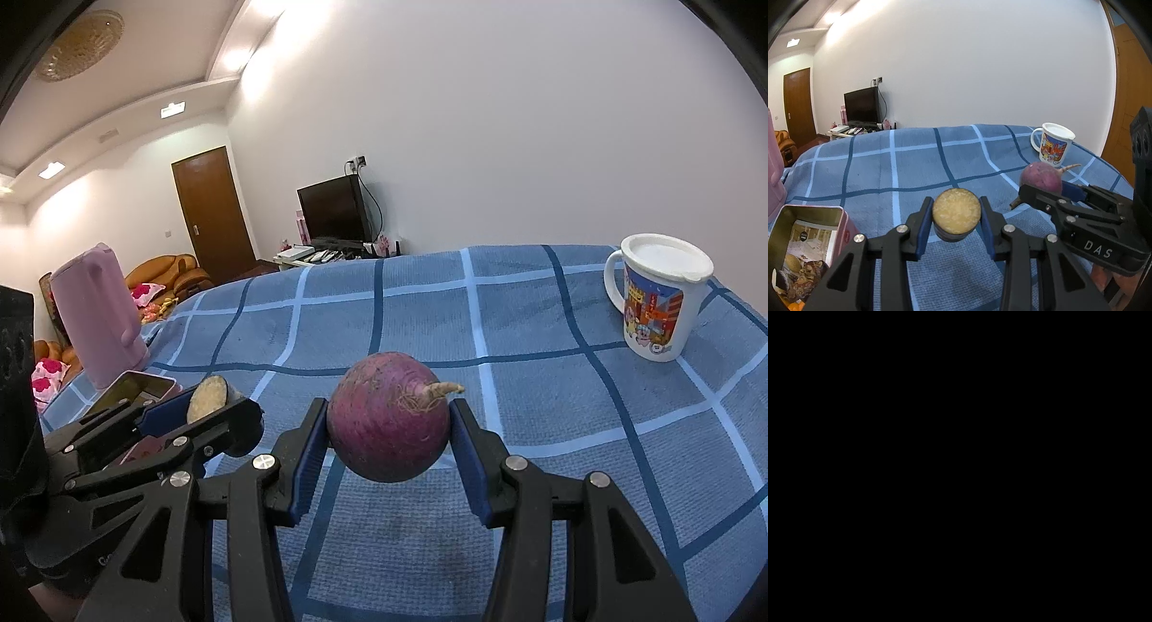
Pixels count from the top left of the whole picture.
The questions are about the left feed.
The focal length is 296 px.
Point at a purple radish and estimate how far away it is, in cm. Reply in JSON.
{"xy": [390, 417], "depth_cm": 9.1}
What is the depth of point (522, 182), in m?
1.00
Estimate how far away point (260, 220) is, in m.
3.45
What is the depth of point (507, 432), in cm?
17.4
